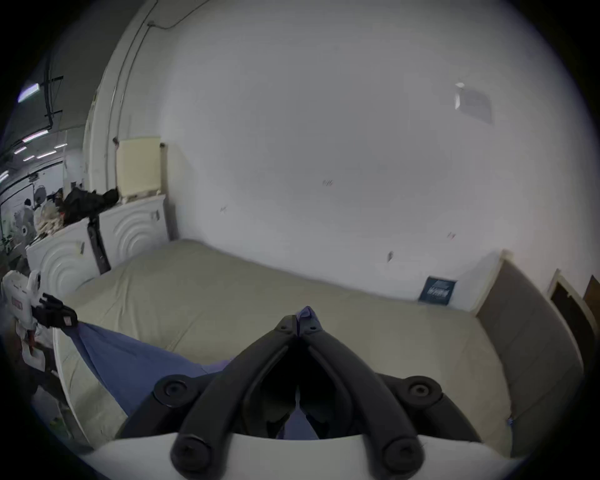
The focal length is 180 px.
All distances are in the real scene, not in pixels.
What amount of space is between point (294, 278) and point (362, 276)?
13.80 inches

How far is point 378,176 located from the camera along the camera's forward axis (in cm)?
68.8

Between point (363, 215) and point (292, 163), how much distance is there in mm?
405

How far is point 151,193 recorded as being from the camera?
3.796 feet

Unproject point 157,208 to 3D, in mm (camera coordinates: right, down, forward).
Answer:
(-1199, -264, 1165)

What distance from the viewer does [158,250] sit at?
3.468 ft

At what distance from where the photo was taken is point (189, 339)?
46.9cm

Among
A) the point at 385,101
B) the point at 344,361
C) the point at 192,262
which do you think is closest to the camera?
the point at 344,361

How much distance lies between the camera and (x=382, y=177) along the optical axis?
2.246ft

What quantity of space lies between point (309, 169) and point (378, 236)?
441 millimetres

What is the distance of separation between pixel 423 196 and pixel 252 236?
34.91 inches

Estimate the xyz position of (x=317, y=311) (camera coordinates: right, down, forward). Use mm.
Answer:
(72, 290, 691)

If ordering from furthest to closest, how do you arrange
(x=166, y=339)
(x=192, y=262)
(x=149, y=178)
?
(x=149, y=178) > (x=192, y=262) > (x=166, y=339)

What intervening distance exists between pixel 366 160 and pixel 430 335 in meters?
0.774

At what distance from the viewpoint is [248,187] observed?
0.875 meters

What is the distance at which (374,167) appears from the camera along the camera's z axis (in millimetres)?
680

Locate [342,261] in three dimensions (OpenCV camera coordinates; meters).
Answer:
(0.207, 0.106, 0.858)

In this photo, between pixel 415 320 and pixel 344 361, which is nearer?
pixel 344 361

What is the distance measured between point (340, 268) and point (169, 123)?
60.67 inches

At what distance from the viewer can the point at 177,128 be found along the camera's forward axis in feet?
2.894

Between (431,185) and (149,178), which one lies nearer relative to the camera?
(431,185)

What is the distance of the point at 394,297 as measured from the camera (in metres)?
0.832

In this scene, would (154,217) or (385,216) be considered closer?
(385,216)
